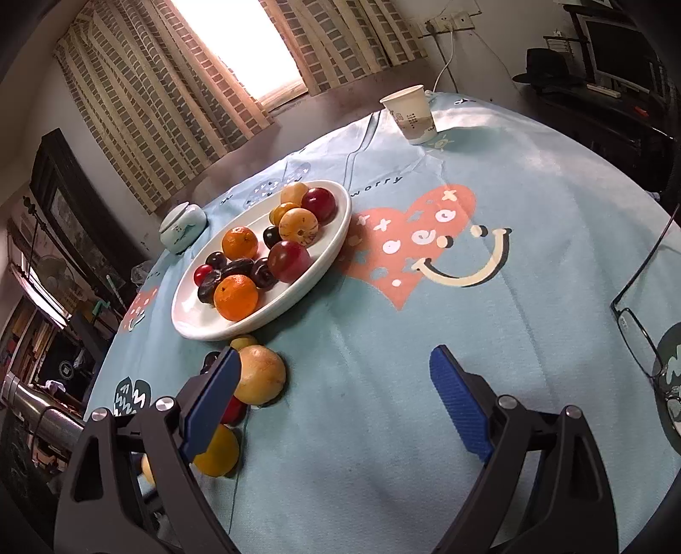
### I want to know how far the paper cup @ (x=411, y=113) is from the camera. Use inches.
12.4 in

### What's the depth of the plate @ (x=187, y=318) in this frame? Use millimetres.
274 mm

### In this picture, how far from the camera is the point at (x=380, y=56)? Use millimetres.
647 mm

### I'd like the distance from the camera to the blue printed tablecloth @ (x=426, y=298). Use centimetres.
17.2 cm

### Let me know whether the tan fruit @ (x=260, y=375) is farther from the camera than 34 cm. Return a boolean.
false

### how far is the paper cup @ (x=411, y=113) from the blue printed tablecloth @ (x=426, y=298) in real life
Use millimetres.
293 mm

